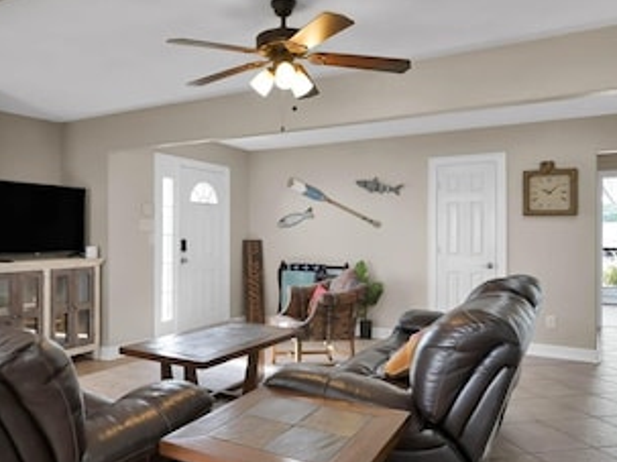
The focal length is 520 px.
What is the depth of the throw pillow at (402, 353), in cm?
242.7
